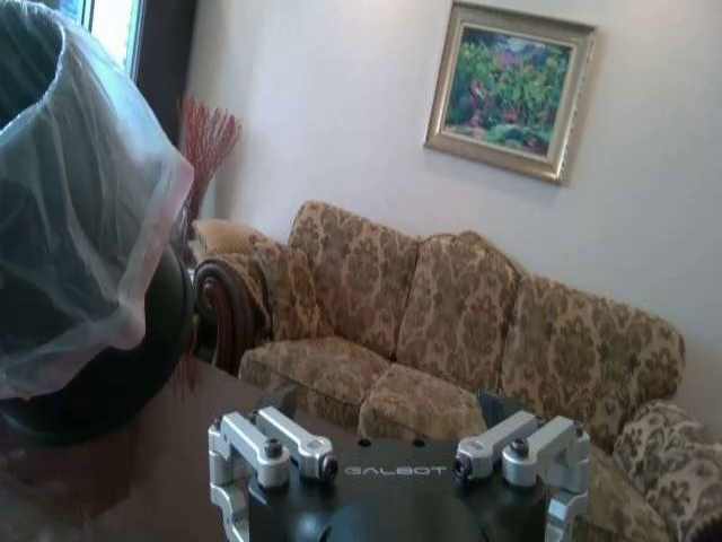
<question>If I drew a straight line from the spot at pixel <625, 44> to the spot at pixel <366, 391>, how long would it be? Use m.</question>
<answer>1.92 m</answer>
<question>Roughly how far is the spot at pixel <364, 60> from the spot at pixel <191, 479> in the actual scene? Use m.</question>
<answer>2.10 m</answer>
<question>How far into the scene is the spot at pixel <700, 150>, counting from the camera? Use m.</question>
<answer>1.84 m</answer>
